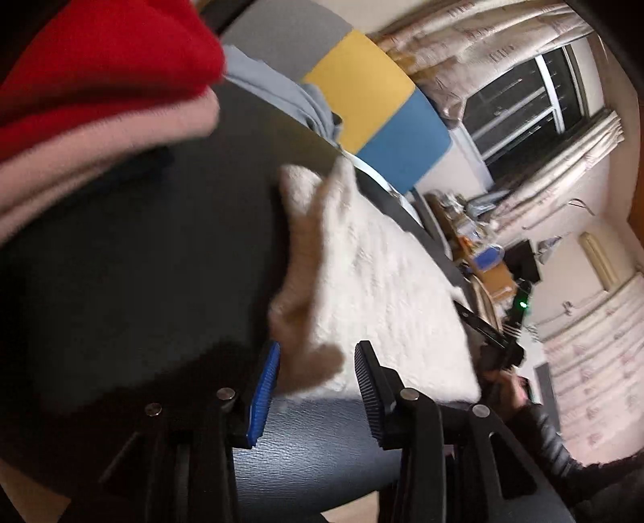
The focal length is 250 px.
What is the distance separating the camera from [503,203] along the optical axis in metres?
1.386

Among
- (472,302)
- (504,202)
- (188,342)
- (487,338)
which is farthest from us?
(504,202)

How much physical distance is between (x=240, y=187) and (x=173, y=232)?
0.091 m

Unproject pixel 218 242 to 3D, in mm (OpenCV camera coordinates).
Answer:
(-71, -27, 167)

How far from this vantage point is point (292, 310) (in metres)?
0.154

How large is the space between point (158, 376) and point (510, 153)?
7.609 feet

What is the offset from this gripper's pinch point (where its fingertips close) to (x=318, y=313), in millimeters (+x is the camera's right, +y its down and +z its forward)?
(1, -15, 13)

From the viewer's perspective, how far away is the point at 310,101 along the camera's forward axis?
26.20 inches

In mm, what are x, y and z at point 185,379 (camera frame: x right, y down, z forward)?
(-69, 52, 108)

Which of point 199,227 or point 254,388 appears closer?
point 254,388

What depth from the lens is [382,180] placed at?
35.30 inches

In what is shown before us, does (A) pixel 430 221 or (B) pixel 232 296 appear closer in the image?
(B) pixel 232 296

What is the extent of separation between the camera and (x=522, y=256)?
6.266ft

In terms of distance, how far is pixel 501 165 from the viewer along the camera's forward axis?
142.1 centimetres

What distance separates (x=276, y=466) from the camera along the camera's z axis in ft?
0.371

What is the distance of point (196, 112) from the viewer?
127 millimetres

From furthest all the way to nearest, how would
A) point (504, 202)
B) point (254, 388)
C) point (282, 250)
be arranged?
point (504, 202) > point (282, 250) > point (254, 388)

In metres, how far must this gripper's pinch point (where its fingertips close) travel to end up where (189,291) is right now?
0.082

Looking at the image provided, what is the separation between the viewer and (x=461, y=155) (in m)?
1.266

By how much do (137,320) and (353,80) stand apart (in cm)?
103.0

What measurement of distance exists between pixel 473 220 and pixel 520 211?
16.89 inches

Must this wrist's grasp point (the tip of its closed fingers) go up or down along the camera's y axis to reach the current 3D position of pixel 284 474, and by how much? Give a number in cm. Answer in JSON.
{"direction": "down", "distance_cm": 8.0}

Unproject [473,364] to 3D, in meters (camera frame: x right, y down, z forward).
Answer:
(0.264, 0.142, 0.340)

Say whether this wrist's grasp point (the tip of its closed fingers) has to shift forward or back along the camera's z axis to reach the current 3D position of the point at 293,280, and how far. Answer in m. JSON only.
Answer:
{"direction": "forward", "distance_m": 0.038}

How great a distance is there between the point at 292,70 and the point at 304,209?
2.784 feet

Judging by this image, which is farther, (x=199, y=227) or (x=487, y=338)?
(x=487, y=338)

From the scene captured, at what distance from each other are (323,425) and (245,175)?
0.232 m
